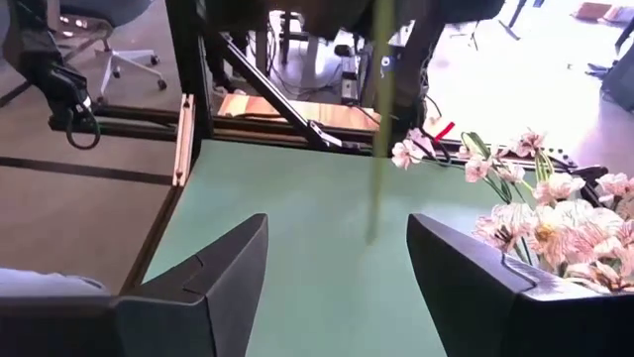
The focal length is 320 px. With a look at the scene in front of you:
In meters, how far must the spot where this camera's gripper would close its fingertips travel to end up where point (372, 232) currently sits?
0.407

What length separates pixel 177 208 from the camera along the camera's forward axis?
492 millimetres

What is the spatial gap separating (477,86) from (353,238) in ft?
9.603

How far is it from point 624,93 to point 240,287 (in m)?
3.998

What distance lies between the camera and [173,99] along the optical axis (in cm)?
217.0

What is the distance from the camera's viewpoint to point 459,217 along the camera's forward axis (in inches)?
21.41

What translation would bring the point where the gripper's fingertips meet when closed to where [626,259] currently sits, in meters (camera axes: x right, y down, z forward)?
(0.133, 0.020, 0.038)

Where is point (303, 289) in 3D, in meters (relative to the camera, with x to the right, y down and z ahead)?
(-0.015, 0.148, 0.421)

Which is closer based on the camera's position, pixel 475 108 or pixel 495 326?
pixel 495 326

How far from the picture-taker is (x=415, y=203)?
0.557 meters

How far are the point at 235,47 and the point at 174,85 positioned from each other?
202.9cm

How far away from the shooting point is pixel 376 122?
0.721 meters

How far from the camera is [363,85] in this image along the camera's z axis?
7.347 feet

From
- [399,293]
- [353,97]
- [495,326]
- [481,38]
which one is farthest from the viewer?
[481,38]

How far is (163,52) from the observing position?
8.721 feet

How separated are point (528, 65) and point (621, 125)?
3.515 feet

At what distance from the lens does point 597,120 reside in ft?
8.734

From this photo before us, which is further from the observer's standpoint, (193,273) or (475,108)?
(475,108)

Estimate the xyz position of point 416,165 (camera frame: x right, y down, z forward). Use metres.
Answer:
(0.199, -0.020, 0.633)

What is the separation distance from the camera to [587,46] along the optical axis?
3763 millimetres

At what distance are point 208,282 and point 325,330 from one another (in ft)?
1.199

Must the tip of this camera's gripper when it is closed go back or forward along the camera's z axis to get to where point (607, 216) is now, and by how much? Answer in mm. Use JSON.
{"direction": "forward", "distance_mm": 59}

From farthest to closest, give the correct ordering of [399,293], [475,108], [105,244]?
[475,108] → [105,244] → [399,293]

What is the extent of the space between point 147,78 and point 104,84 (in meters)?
0.287

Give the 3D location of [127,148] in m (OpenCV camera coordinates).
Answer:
(-1.018, -0.146, 1.735)

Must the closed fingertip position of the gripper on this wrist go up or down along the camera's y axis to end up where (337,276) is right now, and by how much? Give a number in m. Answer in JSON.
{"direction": "down", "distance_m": 0.119}

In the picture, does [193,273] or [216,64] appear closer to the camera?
[193,273]
